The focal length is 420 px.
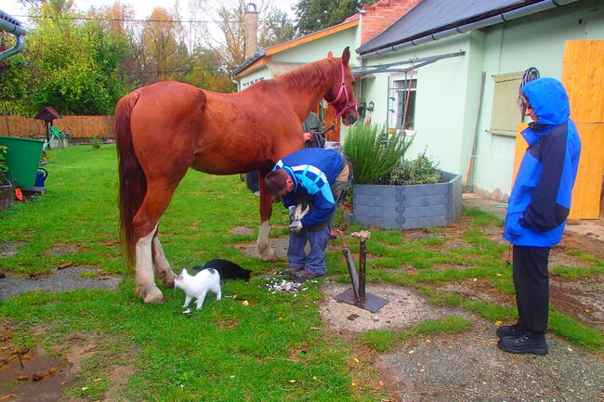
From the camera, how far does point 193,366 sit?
2.73 meters

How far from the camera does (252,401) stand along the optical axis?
242 cm

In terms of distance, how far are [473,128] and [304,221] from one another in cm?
609

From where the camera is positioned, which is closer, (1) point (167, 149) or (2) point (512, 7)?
(1) point (167, 149)

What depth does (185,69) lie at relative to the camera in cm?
3809

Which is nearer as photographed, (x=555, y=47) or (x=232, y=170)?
(x=232, y=170)

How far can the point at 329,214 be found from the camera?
12.9ft

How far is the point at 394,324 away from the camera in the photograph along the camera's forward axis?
3336 mm

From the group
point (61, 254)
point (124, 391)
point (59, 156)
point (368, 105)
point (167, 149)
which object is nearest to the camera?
point (124, 391)

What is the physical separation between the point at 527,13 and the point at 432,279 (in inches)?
191

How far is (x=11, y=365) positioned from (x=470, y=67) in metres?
8.55

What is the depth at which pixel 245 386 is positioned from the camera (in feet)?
8.34

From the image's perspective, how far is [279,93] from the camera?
441 cm

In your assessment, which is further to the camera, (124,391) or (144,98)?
(144,98)

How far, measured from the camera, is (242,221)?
6699 mm

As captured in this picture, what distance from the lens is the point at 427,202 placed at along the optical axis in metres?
6.08

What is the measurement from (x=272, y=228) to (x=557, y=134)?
423 cm

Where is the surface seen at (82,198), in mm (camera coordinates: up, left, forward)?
(56, 4447, 8484)

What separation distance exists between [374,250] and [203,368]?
2834 mm

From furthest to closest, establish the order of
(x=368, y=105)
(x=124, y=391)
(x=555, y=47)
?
(x=368, y=105) > (x=555, y=47) > (x=124, y=391)

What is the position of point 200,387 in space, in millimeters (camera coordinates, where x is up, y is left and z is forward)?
(-1125, 613, 2525)

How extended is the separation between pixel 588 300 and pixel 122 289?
4268 millimetres

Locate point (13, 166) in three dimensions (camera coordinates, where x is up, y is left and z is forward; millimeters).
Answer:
(646, 5424, 7883)
